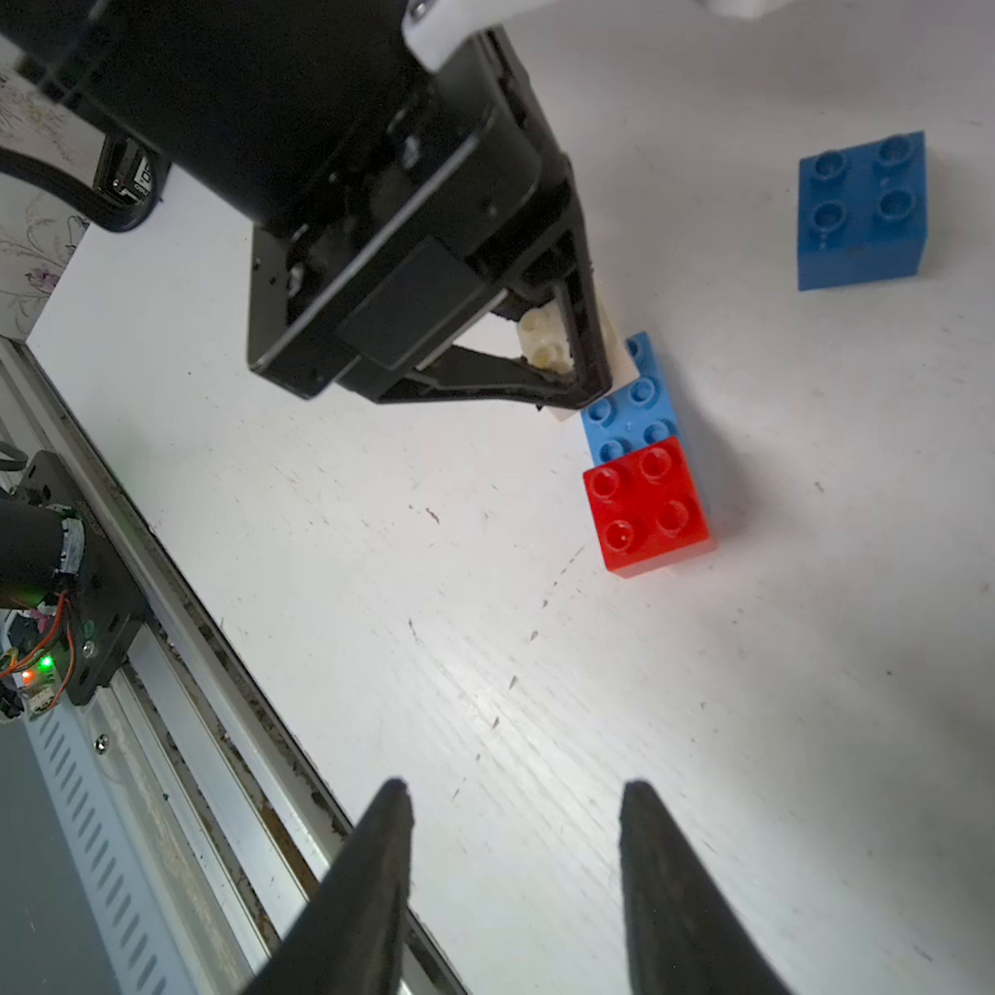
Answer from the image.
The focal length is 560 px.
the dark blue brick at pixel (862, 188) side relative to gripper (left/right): right
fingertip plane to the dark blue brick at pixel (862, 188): 4.7 inches
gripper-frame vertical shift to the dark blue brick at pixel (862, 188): up: 3.5 inches
